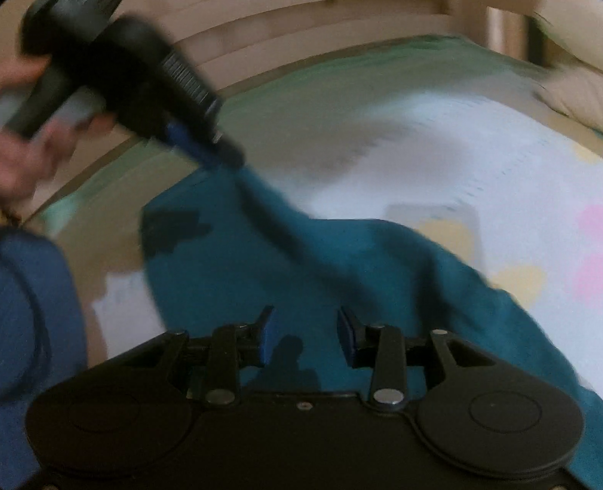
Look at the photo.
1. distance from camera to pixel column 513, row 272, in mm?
218 mm from the camera.
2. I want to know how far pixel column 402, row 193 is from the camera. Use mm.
It's 320 mm away.
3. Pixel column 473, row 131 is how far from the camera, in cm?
It's about 38.4 cm away.
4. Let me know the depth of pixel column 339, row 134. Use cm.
That's 43.6 cm.
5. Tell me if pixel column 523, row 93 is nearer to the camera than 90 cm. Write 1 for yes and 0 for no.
1
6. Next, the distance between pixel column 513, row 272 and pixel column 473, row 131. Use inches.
They're about 11.1 in apart.
